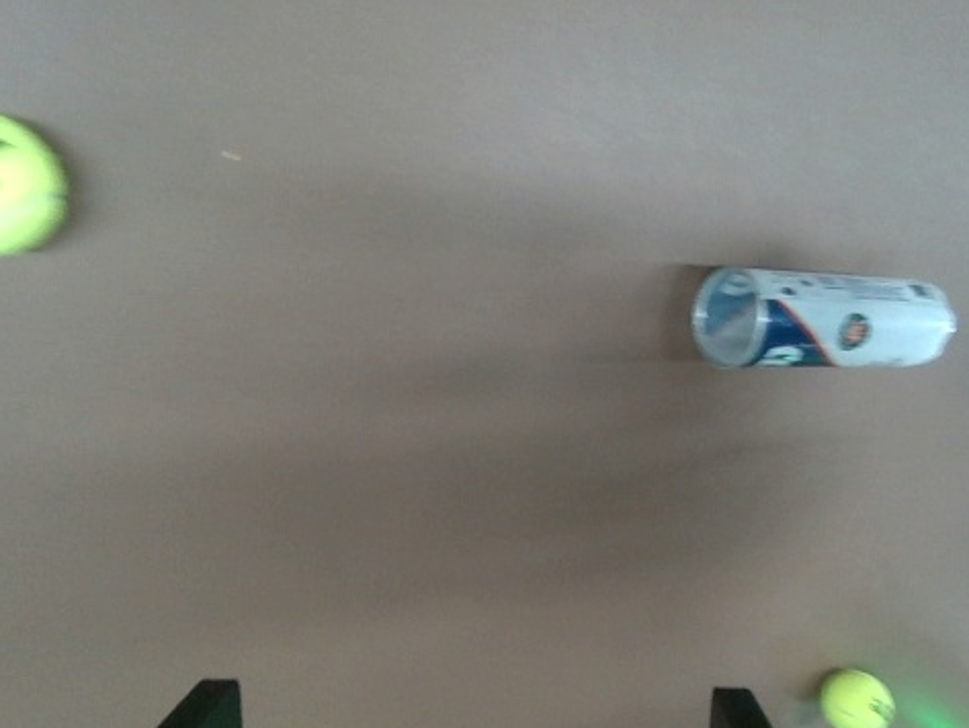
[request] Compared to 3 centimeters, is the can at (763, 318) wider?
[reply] yes
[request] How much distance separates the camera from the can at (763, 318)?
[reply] 561 millimeters
